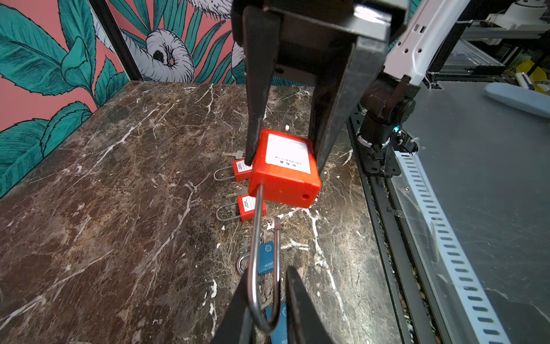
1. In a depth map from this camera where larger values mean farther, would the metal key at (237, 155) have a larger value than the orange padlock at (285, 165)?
Yes
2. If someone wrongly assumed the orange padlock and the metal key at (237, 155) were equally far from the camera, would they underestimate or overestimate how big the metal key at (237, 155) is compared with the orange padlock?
Underestimate
